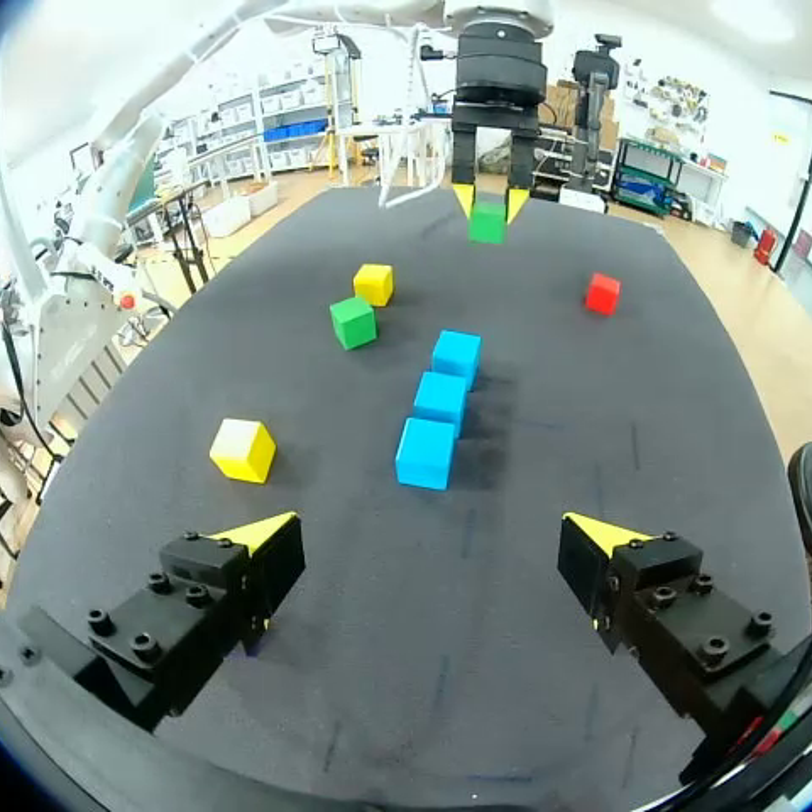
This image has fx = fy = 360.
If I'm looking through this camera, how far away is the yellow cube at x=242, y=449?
19 cm

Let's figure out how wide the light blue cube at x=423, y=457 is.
3 cm

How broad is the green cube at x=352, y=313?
3 cm

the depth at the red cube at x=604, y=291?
33 cm

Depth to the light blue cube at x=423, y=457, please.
20 cm

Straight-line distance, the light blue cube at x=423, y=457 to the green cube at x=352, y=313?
15 cm

